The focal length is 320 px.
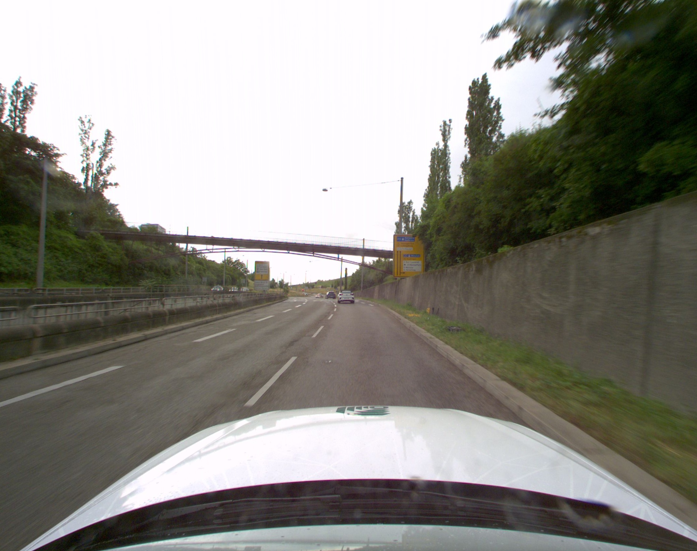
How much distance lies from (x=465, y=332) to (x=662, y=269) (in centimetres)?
530

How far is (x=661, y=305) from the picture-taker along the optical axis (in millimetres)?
3559

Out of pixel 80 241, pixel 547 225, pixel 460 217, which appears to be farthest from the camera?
pixel 80 241

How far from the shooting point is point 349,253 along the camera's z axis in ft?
149

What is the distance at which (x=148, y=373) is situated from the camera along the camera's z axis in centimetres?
589

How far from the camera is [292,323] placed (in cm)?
1426

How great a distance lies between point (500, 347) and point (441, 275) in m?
7.85

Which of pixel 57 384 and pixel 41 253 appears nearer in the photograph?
pixel 57 384

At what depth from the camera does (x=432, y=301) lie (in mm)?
15434

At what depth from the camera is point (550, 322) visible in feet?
18.5

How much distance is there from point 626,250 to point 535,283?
221cm

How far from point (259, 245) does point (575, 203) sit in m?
39.0

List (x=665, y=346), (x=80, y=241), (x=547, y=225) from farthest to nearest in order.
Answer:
(x=80, y=241)
(x=547, y=225)
(x=665, y=346)

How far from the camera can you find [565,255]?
549 cm

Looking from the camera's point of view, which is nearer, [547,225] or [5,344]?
[5,344]

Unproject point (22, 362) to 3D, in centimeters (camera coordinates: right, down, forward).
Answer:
(-626, 166, 630)

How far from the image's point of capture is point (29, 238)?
31870 mm

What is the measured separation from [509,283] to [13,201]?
146 ft

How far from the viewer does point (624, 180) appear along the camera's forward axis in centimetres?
630

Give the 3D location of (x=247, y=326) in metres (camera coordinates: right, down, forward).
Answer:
(-4.19, 2.09, 13.35)

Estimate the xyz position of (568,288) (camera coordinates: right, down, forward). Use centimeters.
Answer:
(372, 21, 528)

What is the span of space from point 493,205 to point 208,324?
12399mm
